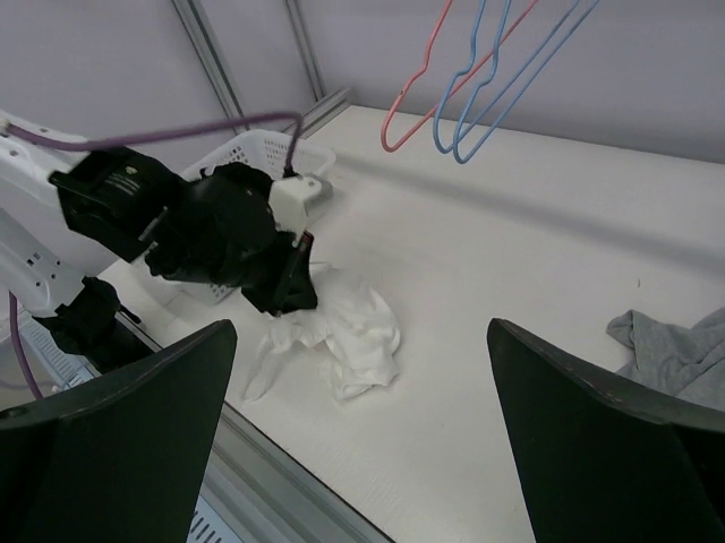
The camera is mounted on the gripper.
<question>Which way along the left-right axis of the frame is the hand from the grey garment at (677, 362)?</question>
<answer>Left.</answer>
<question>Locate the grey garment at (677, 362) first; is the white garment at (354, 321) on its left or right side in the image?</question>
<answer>Left.</answer>
